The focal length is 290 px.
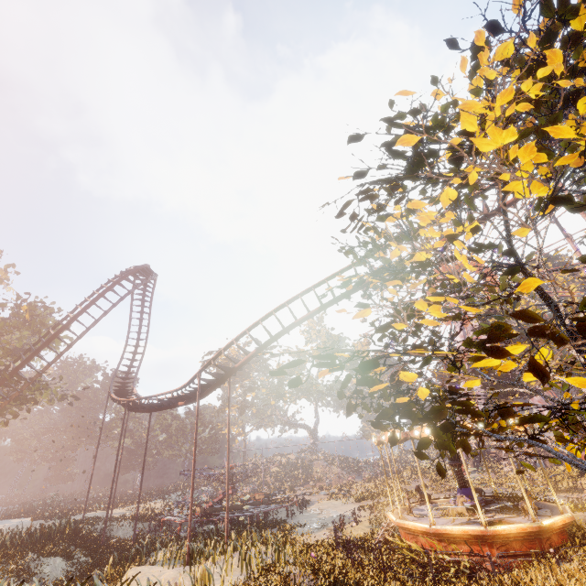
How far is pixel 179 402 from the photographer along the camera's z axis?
2270cm

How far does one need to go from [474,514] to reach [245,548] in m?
10.8

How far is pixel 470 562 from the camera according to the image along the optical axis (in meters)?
11.1

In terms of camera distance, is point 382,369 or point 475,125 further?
point 475,125

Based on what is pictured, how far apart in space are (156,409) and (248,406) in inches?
1684

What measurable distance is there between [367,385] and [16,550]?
2293 centimetres

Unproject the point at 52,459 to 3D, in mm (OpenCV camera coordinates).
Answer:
(-63728, 44063, 77688)

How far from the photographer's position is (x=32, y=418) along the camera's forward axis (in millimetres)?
67438

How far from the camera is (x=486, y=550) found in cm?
1117

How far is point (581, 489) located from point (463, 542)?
2293cm

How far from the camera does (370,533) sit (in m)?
16.7

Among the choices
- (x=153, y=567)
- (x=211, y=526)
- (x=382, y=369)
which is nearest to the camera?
(x=382, y=369)

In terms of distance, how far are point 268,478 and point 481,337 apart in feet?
140

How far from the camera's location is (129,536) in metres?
22.0

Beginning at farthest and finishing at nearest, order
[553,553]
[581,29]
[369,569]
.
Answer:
[369,569], [553,553], [581,29]

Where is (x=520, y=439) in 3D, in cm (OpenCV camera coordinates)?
(255, 164, 328)

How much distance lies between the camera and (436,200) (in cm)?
336

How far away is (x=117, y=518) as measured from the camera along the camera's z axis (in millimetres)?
26156

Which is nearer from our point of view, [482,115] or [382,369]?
[382,369]

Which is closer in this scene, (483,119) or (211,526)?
(483,119)

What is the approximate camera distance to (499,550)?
436 inches

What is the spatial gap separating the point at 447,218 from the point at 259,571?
43.5 feet

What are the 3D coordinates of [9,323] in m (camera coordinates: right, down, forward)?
(-24.56, 2.66, 25.39)
